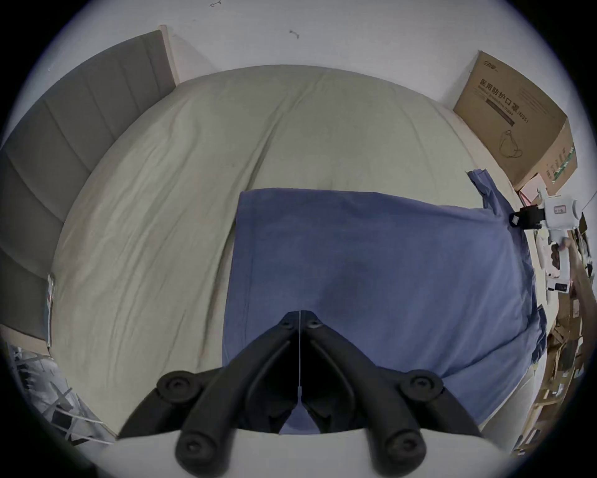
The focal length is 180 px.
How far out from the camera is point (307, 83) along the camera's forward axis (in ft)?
1.235

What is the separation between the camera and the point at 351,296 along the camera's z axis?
15.6 cm

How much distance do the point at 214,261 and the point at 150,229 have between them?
10.6 cm

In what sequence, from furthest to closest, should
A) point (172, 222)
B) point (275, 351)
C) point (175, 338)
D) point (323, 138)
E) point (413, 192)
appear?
point (323, 138), point (413, 192), point (172, 222), point (175, 338), point (275, 351)

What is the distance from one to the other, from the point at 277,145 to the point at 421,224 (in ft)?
0.724

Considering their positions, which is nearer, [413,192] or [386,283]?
[386,283]

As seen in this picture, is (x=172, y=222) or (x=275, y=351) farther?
(x=172, y=222)

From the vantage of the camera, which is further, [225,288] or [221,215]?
[221,215]

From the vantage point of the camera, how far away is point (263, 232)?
6.88 inches

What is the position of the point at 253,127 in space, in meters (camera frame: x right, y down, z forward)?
(-0.075, -0.189, 0.253)

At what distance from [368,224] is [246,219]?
130 mm

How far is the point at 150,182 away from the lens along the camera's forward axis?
20.0 cm

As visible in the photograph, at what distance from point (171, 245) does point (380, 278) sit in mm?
222

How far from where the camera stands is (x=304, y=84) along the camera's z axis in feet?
1.211

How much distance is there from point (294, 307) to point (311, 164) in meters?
0.172

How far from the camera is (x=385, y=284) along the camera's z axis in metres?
0.160

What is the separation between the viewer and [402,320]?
147mm

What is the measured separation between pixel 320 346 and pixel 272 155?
226mm

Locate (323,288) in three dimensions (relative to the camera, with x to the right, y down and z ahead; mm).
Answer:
(22, 44, 157)

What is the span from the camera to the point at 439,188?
0.718 feet

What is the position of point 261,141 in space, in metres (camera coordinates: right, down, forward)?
(-0.056, -0.147, 0.235)

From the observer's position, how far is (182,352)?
0.118 meters

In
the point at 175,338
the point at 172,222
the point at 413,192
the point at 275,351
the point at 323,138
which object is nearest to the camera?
the point at 275,351
